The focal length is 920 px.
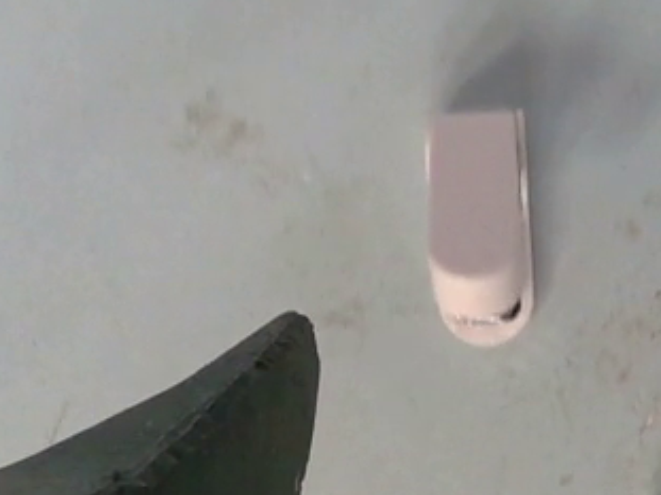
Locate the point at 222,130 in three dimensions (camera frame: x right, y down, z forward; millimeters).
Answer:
(-30, -35, 278)

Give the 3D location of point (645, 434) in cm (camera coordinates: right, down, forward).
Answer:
(9.3, 5.5, 26.0)

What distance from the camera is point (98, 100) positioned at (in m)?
0.285

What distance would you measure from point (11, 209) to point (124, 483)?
223mm

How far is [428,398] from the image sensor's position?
27.2cm

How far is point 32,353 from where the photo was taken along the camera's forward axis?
0.295m

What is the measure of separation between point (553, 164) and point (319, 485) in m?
0.118

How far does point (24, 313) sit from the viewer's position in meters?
0.294

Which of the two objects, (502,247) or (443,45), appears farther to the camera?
(443,45)

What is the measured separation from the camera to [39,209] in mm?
291

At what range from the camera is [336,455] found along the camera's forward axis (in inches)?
10.97

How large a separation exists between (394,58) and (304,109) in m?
0.030

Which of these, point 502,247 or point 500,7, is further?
point 500,7

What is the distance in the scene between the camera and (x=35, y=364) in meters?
0.295

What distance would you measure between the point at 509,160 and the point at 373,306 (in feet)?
0.228

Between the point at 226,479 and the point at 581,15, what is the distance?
0.640 feet

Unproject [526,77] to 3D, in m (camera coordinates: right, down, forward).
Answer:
(0.057, -0.049, 0.259)

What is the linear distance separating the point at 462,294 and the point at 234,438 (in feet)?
0.346

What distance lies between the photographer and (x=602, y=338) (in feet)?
0.854

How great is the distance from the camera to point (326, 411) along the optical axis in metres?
0.278
